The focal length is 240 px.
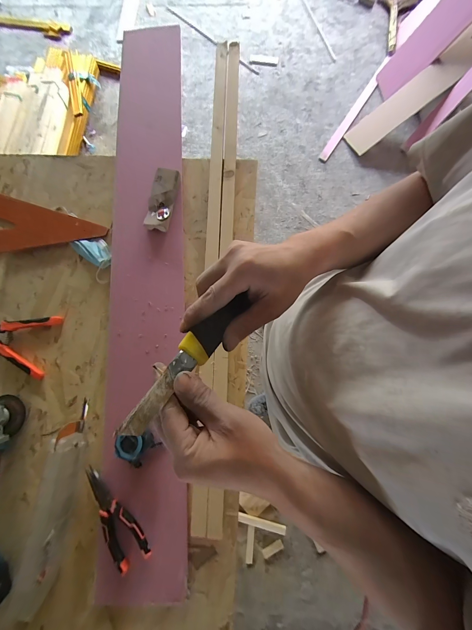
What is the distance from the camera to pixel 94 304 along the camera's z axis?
1.839 ft

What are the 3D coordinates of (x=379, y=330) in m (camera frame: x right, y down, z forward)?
(0.122, 0.013, 0.206)

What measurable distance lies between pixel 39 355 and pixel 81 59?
2498 mm

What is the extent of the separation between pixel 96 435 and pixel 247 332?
0.463 m

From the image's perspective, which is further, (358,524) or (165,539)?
(165,539)

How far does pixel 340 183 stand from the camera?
1.505 m

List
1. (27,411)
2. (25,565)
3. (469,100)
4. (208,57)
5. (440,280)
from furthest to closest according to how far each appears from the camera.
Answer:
(208,57)
(469,100)
(27,411)
(25,565)
(440,280)

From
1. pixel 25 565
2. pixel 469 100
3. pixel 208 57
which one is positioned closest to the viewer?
pixel 25 565

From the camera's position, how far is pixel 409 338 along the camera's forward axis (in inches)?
7.16

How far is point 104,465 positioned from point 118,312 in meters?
0.310

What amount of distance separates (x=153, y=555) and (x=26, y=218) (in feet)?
2.600

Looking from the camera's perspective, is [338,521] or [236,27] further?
[236,27]

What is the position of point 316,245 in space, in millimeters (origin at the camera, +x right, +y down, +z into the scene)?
(83, -72, 248)

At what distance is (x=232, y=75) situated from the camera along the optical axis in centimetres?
62.7

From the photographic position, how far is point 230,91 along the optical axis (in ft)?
2.039

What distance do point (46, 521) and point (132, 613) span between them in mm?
224

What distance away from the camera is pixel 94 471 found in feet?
1.544

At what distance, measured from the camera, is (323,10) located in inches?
70.14

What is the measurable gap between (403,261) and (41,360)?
2.236ft

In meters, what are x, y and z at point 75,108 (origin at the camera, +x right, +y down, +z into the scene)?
(-1.123, -1.441, 1.688)

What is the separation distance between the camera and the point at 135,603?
43.0 cm

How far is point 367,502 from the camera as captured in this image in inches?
8.50

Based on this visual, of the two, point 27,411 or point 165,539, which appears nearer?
point 165,539
